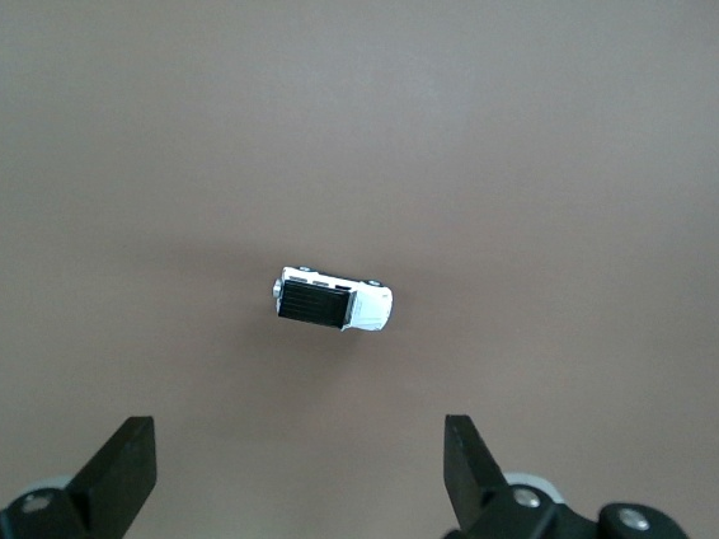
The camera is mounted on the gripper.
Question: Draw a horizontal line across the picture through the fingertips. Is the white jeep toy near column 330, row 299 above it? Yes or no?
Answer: yes

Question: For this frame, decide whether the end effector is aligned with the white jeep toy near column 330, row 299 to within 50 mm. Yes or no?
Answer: yes

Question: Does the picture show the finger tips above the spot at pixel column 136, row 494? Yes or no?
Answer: yes

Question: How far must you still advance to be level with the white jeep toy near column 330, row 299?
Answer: about 356 mm

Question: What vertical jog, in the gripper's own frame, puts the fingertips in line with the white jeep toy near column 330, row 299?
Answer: 32 mm down

